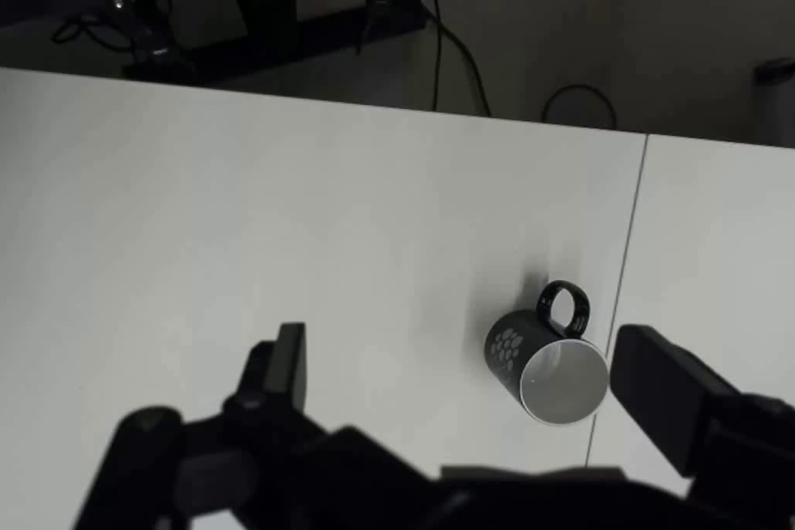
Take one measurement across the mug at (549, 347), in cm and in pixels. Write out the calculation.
Physical span ≈ 11.5 cm
Edges: (523, 310), (594, 410)
Apparent span = √((594 − 523)² + (410 − 310)²) = 123 px
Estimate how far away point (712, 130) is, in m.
1.346
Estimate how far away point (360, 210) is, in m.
0.551
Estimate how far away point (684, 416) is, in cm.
12.9
